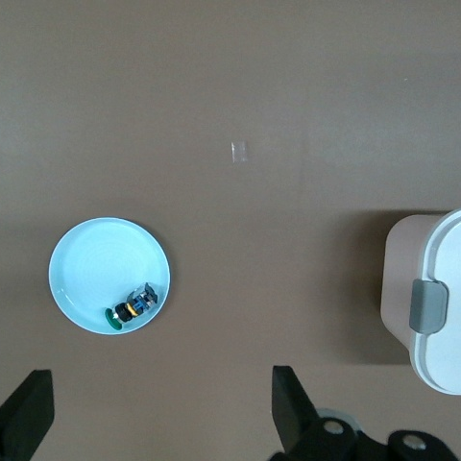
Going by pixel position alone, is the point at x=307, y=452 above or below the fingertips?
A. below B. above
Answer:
A. below
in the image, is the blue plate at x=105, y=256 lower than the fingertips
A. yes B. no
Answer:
B. no
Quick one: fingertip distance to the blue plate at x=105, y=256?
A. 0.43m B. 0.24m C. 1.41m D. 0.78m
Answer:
A. 0.43m
